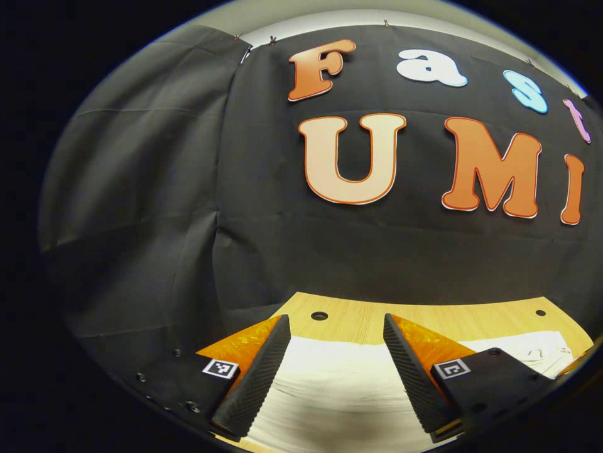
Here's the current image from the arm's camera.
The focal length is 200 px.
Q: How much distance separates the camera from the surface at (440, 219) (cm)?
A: 46.8cm.
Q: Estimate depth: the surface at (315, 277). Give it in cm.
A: 69.3cm.
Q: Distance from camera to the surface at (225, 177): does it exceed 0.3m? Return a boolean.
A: True
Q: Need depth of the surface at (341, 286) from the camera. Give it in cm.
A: 66.0cm.
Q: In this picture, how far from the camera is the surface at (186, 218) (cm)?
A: 61.9cm.
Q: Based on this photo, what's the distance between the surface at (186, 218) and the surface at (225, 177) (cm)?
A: 21.2cm.
